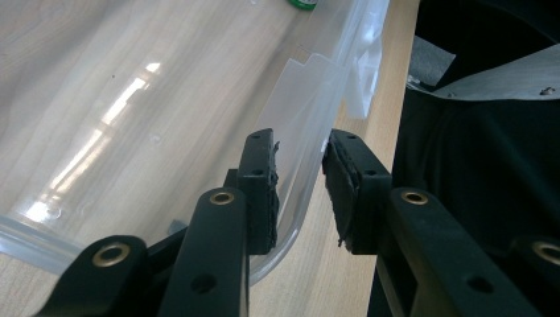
Operator: Find the depth of the spot at pixel x=546, y=81. Use a full sentence.
Robot: Along the camera's viewing axis, the spot at pixel x=546, y=81 is 279mm out.
Operator: Determine whether the spot at pixel x=37, y=25 is located at a distance greater than 100mm from the camera.
Robot: Yes
Operator: From where the camera is, is the spot at pixel x=227, y=35 the more distant one compared to the spot at pixel x=132, y=130?
Robot: Yes
Operator: Is the spot at pixel x=218, y=131 or the spot at pixel x=506, y=153 the nearer one? Use a full sentence.
Robot: Between the spot at pixel x=506, y=153 and the spot at pixel x=218, y=131, the nearer to the camera turns out to be the spot at pixel x=218, y=131.
Operator: What distance is the spot at pixel x=23, y=106 from the camera at? Use a full sentence.
Robot: Measured from the camera, the spot at pixel x=23, y=106 is 164mm away.
Operator: How much distance lies between the spot at pixel x=218, y=131 and the spot at pixel x=37, y=25, point to point? Use a full sentence.
Robot: The spot at pixel x=218, y=131 and the spot at pixel x=37, y=25 sit about 135mm from each other.
